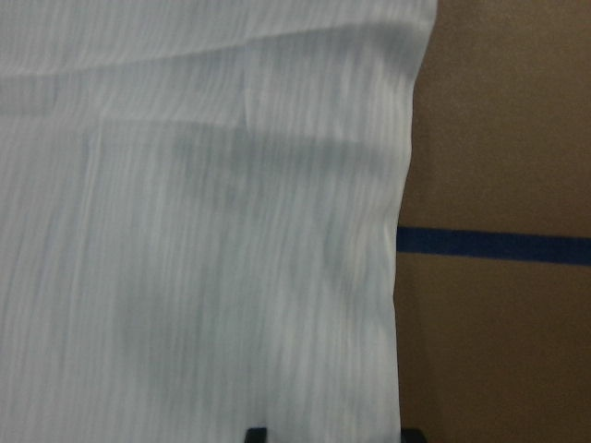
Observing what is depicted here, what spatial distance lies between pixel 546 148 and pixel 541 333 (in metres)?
0.066

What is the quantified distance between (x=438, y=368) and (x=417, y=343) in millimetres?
11

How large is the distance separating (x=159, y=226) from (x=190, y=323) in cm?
4.1

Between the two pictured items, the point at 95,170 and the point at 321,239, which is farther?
the point at 95,170

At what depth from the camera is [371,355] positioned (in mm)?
153

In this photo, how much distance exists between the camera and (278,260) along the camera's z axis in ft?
0.528

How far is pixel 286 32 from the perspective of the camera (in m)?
0.167

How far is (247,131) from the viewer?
6.56 inches

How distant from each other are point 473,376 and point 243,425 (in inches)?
3.38

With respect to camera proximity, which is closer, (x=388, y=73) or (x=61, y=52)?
(x=388, y=73)

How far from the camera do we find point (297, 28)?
0.165 m

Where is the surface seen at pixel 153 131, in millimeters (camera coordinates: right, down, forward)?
(-59, -37, 177)

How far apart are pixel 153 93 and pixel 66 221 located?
0.217ft

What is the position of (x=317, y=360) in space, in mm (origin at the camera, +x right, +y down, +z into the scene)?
(7, 50, 154)

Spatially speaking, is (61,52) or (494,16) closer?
(494,16)

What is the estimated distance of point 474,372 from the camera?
153 millimetres

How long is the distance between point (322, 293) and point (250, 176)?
53 mm

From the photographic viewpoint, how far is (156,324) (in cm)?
17.0

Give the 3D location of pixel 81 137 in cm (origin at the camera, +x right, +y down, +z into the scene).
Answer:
(-9.3, -3.6, 18.6)

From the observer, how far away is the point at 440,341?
0.511 ft

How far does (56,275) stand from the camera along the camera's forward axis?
7.16 inches
